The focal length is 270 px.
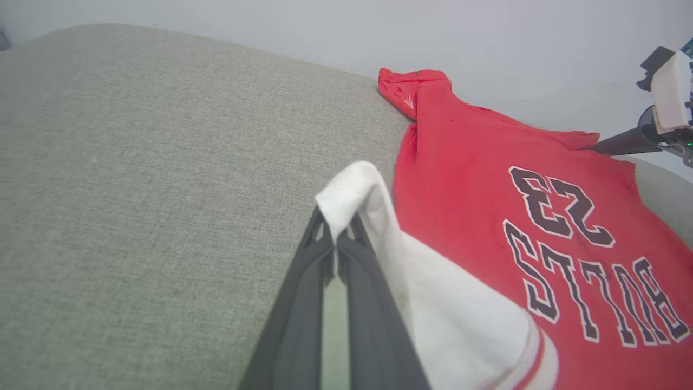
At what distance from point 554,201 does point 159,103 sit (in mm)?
360

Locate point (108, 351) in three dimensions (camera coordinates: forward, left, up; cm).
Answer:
(10.6, 10.0, -7.0)

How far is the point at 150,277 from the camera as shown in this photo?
0.127 meters

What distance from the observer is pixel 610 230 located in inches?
9.31

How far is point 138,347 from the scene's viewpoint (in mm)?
110

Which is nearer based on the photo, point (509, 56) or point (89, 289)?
point (89, 289)

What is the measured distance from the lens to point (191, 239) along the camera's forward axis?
5.65 inches

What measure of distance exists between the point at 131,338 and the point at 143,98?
18.6cm

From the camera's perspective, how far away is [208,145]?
0.192 m

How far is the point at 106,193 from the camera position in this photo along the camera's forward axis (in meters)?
0.149

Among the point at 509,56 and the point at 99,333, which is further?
the point at 509,56

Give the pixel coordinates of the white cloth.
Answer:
(352, 195)

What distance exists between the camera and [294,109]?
0.251 meters

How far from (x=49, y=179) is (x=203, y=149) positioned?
3.40 inches

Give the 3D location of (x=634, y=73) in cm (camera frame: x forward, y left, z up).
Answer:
(50.9, -60.1, 23.3)

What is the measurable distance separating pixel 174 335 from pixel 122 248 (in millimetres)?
54

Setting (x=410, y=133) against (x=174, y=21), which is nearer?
(x=410, y=133)

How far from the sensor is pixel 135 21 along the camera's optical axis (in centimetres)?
46.3
